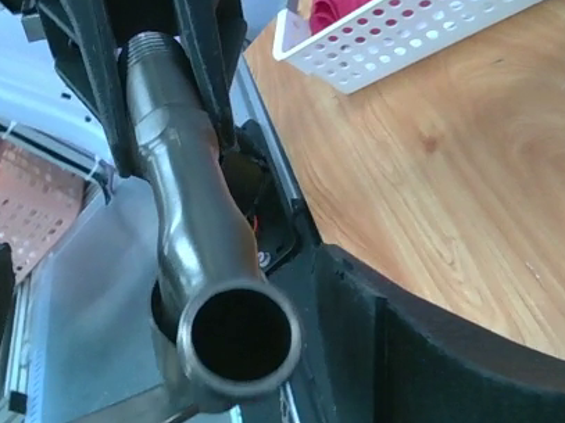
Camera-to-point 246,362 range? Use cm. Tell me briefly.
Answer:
9.0 cm.
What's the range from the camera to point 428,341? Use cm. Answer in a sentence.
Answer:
I'd say 8.9 cm.
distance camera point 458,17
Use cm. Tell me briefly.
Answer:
Roughly 46.0 cm.
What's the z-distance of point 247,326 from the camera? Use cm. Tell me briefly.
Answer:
Depth: 9.4 cm.
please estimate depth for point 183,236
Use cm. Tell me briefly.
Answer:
10.8 cm, roughly.
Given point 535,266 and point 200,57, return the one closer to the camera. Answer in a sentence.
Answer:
I'd say point 200,57.
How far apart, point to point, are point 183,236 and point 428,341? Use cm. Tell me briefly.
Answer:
About 4.5 cm, straight-line.
